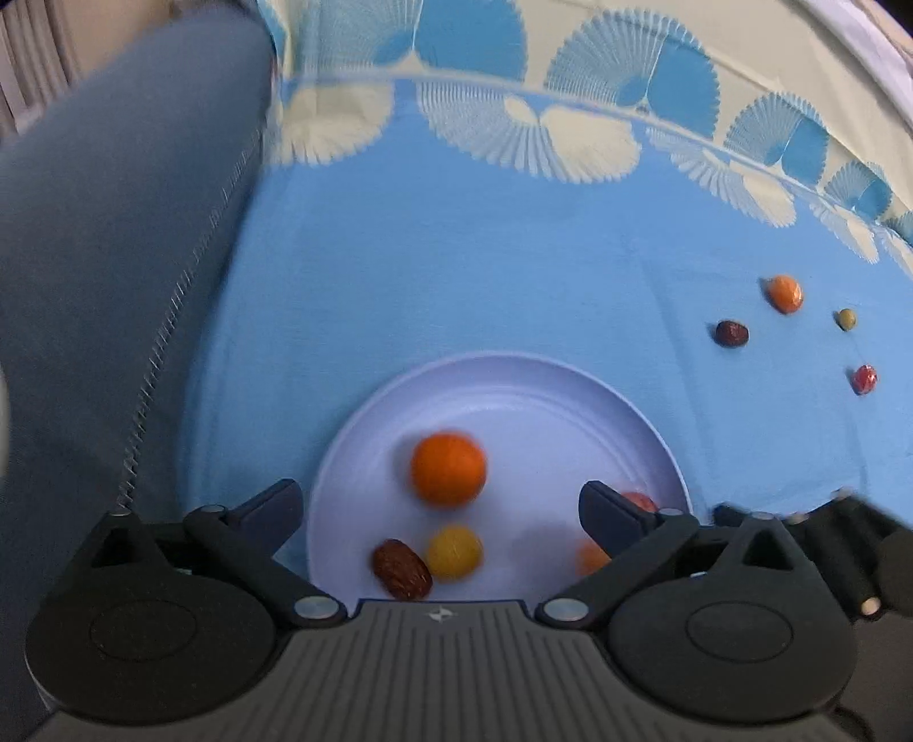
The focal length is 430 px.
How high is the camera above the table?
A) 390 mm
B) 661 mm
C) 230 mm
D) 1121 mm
C
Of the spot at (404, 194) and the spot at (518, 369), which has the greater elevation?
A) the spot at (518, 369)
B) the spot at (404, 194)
A
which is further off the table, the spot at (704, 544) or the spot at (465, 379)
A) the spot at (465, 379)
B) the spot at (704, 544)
B
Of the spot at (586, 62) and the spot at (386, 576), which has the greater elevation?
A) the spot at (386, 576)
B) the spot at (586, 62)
B
